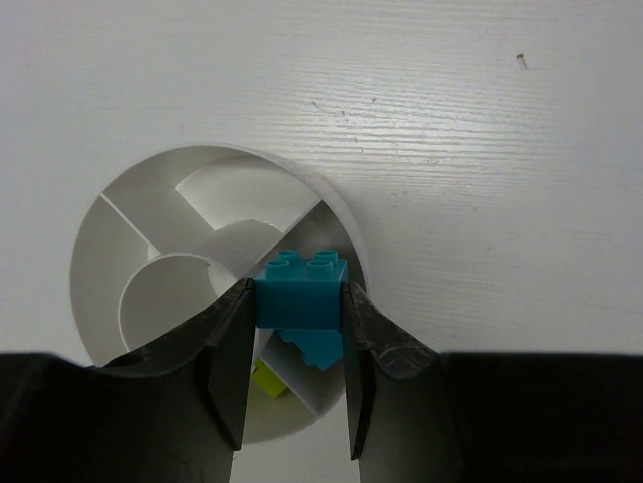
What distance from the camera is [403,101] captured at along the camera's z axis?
24.4 cm

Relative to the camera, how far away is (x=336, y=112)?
251 millimetres

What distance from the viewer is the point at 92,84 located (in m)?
0.270

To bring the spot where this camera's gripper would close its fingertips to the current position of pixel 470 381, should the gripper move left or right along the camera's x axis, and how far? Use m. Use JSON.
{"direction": "right", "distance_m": 0.019}

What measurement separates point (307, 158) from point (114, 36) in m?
0.155

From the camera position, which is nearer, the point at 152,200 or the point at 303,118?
the point at 152,200

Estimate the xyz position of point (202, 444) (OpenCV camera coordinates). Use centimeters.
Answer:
(-2.2, 4.0, 7.8)

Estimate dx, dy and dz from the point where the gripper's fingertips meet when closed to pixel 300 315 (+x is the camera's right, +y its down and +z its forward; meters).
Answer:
(0.001, 0.008, -0.007)

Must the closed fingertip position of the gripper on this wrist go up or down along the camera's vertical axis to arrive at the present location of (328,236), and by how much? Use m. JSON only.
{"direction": "up", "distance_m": 0.021}

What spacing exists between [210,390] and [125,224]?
150 millimetres

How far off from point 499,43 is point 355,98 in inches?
3.53

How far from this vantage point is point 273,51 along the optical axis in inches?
9.83

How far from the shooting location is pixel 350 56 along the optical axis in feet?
0.800

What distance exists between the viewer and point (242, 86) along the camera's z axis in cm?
25.6

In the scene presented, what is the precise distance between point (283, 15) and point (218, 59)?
0.050 m

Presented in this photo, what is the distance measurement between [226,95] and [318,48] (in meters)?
0.067

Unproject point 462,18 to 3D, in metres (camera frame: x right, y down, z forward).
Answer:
(0.088, -0.134, 0.231)

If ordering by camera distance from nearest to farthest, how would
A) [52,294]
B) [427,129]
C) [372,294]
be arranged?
[427,129] → [372,294] → [52,294]

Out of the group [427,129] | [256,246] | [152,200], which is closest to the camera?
[256,246]

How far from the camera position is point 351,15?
9.42 inches

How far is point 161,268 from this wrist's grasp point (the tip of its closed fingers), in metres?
0.065

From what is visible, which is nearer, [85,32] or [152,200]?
[152,200]

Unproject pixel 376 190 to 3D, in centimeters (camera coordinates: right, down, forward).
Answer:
(4.0, -3.5, 25.7)

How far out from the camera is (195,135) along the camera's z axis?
0.267 m

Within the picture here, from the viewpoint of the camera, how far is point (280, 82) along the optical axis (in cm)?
25.3

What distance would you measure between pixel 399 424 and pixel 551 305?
0.246m
